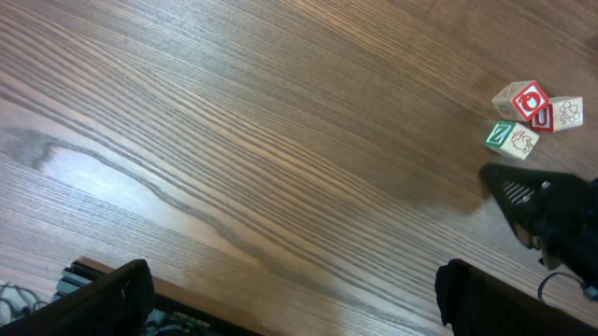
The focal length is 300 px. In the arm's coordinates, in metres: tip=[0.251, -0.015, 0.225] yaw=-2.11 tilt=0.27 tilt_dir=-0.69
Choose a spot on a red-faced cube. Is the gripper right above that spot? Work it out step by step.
Red-faced cube: at (519, 102)
Spot straight below the gripper: (290, 158)
Offset right in the image ≈ 0.226 m
Offset up in the image ≈ 0.062 m
Image right, in the arm's axes = (cos(yaw), sin(yaw)) = (cos(-2.11), sin(-2.11)) = (-0.513, -0.858)
Image up, in the arm's axes = (-sin(yaw), cos(yaw)) = (0.858, -0.513)
Move = offset right × image right + offset up × image up = 0.226 × (-0.513, -0.858) + 0.062 × (0.858, -0.513) = (-0.063, -0.226) m
Goal = tip + move = (0.251, -0.015) + (-0.063, -0.226) = (0.188, -0.241) m
Distance to move = √((-0.063)² + (-0.226)²) = 0.235 m
Lined up (within 0.02 m)? 0.235 ≥ 0.02, so no
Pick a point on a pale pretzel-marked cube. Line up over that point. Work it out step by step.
Pale pretzel-marked cube: at (511, 139)
Spot straight below the gripper: (290, 158)
Offset right in the image ≈ 0.225 m
Offset up in the image ≈ 0.025 m
Image right, in the arm's axes = (cos(yaw), sin(yaw)) = (cos(-2.11), sin(-2.11)) = (-0.513, -0.858)
Image up, in the arm's axes = (-sin(yaw), cos(yaw)) = (0.858, -0.513)
Move = offset right × image right + offset up × image up = 0.225 × (-0.513, -0.858) + 0.025 × (0.858, -0.513) = (-0.094, -0.206) m
Goal = tip + move = (0.251, -0.015) + (-0.094, -0.206) = (0.157, -0.221) m
Distance to move = √((-0.094)² + (-0.206)²) = 0.226 m
Lined up to begin with (within 0.02 m)? 0.226 ≥ 0.02, so no
